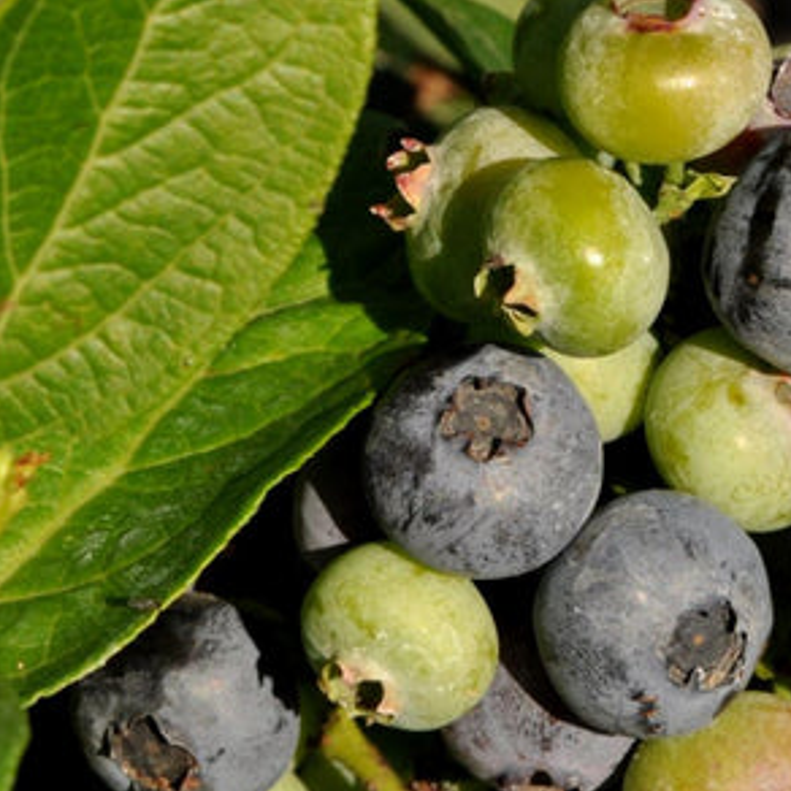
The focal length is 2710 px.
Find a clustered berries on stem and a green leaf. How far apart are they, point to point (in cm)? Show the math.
Clustered berries on stem: pixel (621, 553), depth: about 15.8 cm
Green leaf: pixel (215, 442), depth: about 16.7 cm
Difference in the image plane: about 2.5 cm
Depth difference = 16.7 - 15.8 = 0.9 cm
Distance = sqrt(difference in the image plane^2 + depth difference^2) = sqrt(2.5^2 + 0.9^2) = 2.7 cm
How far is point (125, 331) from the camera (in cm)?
15.6
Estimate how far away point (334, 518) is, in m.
0.17
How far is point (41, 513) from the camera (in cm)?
16.4
